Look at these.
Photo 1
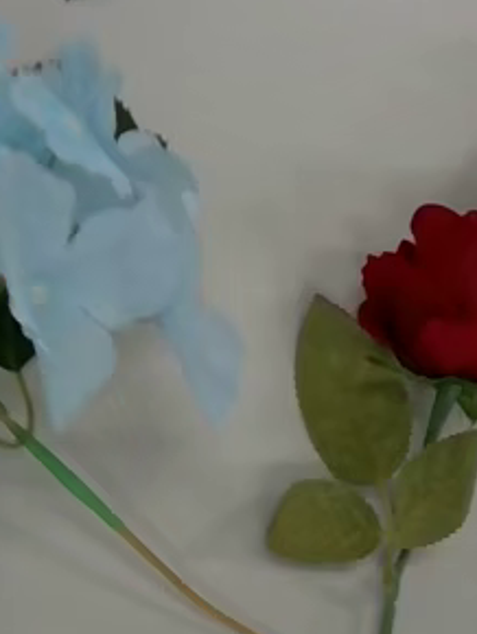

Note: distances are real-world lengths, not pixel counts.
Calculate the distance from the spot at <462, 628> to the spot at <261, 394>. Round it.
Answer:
5 inches
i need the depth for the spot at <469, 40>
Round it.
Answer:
16 inches
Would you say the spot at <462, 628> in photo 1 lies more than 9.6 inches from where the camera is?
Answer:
yes
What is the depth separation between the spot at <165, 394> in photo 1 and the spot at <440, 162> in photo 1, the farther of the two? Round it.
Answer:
3 inches
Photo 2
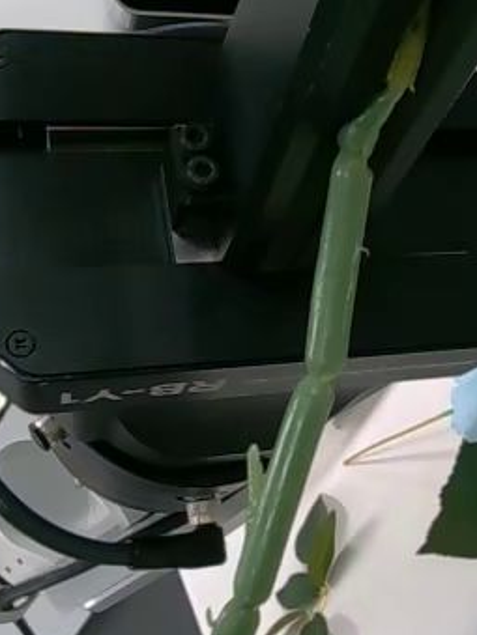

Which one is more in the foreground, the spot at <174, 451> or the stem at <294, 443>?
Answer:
the stem at <294, 443>
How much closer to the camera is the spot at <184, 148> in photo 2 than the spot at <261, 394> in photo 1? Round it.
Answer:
8 inches
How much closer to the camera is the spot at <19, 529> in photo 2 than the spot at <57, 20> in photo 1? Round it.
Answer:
5 inches
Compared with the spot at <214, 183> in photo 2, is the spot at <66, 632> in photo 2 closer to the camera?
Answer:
no
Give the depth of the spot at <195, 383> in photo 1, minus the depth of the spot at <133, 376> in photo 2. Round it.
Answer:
4 inches
